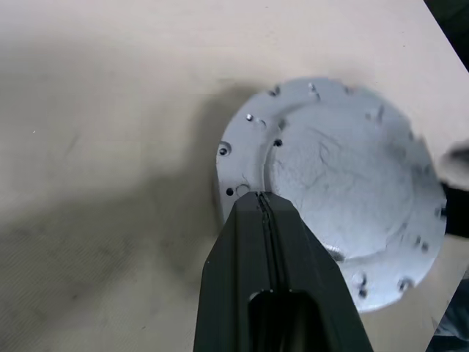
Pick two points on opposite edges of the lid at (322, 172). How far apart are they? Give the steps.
True span ≈ 10.0 cm
Opposite edges: (234, 115), (439, 249)
Span in pixels = √((439 − 234)² + (249 − 115)²) = 245 px
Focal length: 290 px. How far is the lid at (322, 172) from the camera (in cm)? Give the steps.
Distance = focal length × true span ÷ span in pixels = 290 × 10.0 ÷ 245 = 11.8 cm
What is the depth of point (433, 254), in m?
0.115
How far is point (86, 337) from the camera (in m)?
0.091
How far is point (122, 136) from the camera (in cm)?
11.7
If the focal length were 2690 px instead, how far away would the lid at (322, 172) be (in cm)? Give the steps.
Distance = focal length × true span ÷ span in pixels = 2690 × 10.0 ÷ 245 = 109.8 cm
